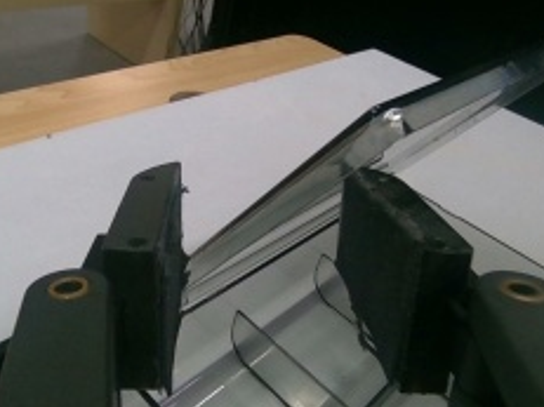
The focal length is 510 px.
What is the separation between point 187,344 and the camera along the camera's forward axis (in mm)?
218

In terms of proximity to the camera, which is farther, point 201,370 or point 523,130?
point 523,130

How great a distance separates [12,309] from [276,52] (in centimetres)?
43.7

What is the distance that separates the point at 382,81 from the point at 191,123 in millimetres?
223

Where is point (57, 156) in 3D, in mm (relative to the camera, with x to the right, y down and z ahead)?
(-132, -29, 301)

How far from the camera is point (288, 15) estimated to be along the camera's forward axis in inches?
50.98

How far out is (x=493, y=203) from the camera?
0.374 m

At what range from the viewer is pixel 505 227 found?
352mm

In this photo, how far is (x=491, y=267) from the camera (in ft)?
0.851

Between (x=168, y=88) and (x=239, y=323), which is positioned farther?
(x=168, y=88)

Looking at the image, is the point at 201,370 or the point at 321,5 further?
the point at 321,5

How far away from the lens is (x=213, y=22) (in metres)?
1.519

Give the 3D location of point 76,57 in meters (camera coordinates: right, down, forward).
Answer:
(-0.782, -0.585, 1.959)

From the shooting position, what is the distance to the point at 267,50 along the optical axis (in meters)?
0.571

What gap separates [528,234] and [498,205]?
2.9cm

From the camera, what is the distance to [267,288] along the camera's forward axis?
24.6cm

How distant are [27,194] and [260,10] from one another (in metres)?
1.223

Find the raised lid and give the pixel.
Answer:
(418,123)
